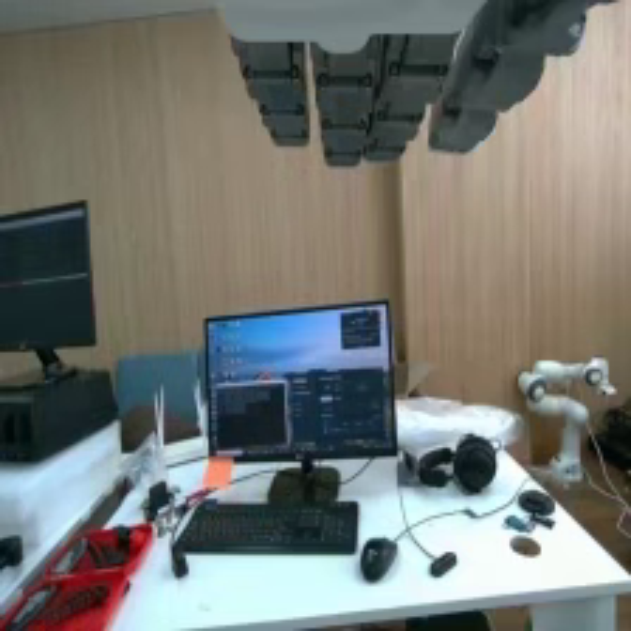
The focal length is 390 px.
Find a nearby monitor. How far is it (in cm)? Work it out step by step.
Location: (302, 384)
Endpoints: (210, 407), (393, 397)
Size in the image = sqrt((393 - 210)^2 + (407 - 397)^2) = 183 px
Actual size: about 53.1 cm
Distance = focal length * actual size / size in the image = 390 * 53.1 / 183 = 113.2 cm
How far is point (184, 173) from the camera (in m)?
2.767
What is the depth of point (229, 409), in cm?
113.2
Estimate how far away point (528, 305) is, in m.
2.635
